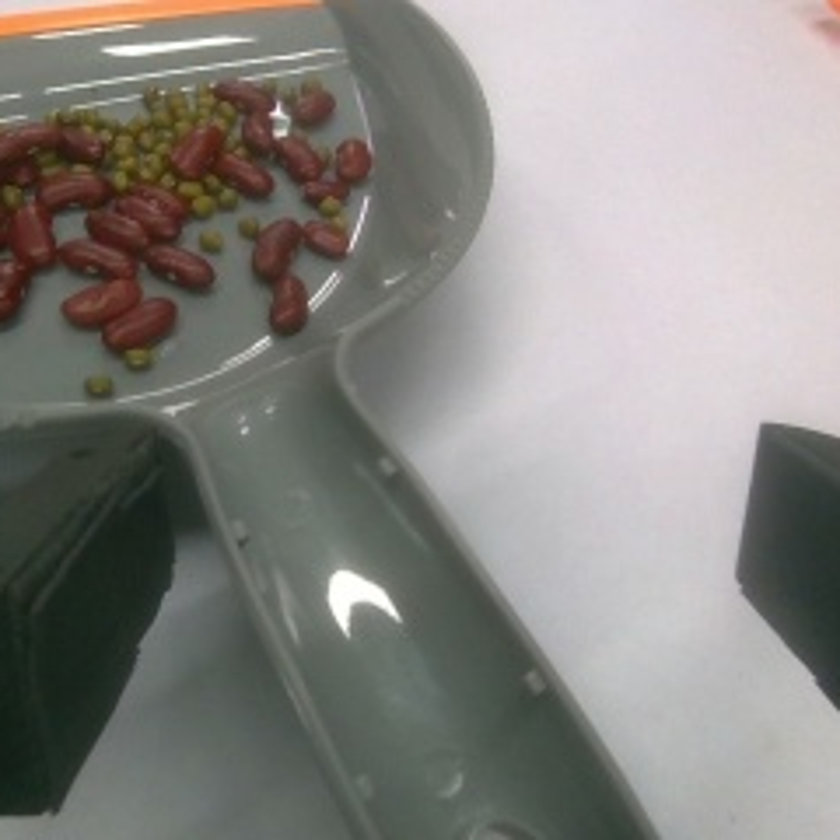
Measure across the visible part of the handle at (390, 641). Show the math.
Actual span ~ 2.7 cm
Edges: (297, 702), (485, 581)
Span in pixels = sqrt((485 - 297)**2 + (702 - 581)**2) = 224 px
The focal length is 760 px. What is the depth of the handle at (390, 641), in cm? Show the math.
Depth = focal length * actual span / span in pixels = 760 * 2.7 / 224 = 9.2 cm
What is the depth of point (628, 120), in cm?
23.0
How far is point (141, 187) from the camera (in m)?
0.170
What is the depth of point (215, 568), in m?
0.131
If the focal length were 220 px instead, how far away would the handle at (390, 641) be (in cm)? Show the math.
Depth = focal length * actual span / span in pixels = 220 * 2.7 / 224 = 2.7 cm
